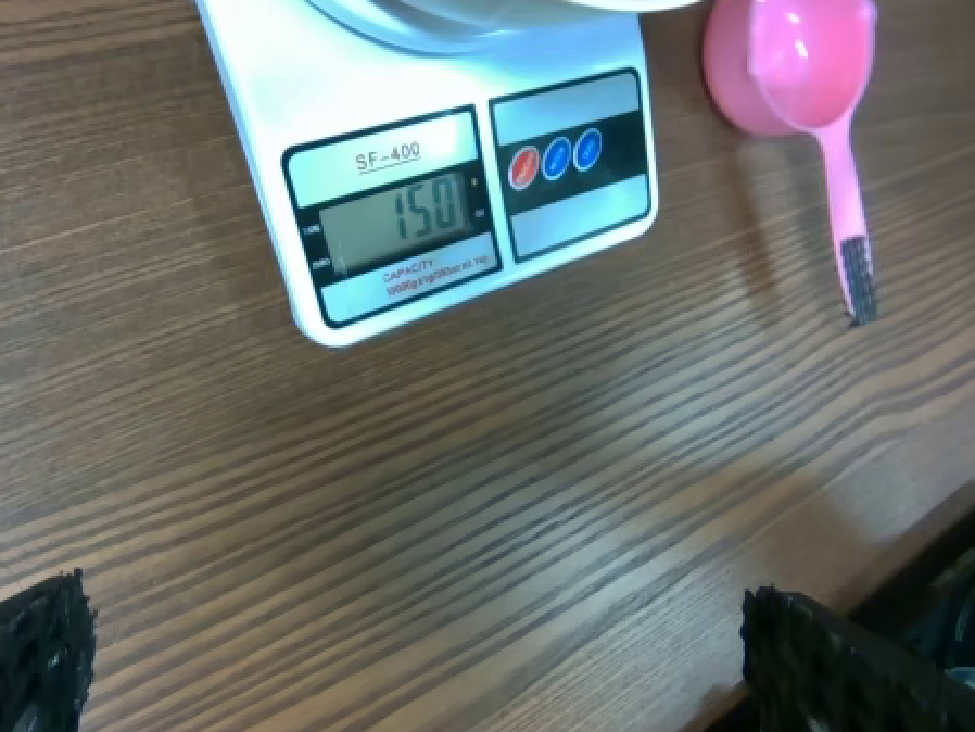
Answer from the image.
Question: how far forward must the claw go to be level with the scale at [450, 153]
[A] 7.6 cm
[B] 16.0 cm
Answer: [B] 16.0 cm

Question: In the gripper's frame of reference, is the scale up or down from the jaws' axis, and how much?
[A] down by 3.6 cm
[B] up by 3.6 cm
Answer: [B] up by 3.6 cm

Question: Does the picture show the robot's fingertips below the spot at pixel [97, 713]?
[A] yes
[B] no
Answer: [B] no

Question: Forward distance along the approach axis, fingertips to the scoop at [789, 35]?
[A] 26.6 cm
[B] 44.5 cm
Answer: [A] 26.6 cm

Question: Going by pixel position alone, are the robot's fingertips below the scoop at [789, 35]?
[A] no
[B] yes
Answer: [B] yes

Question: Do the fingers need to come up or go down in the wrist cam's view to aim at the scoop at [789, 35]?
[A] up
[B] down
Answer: [A] up

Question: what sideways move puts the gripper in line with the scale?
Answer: Right by 0.5 cm

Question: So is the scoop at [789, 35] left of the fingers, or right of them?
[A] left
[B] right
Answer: [B] right

